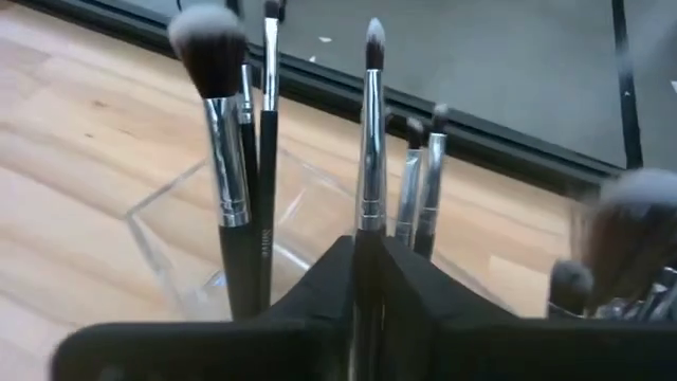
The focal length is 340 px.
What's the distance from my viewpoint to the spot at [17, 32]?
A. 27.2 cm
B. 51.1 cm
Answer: A.
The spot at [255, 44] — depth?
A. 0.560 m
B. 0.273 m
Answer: B.
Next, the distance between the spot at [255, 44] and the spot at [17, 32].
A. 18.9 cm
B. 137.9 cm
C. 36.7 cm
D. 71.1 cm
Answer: A.
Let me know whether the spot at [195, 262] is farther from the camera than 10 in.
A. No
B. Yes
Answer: A.
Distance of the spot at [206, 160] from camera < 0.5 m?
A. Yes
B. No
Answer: A.
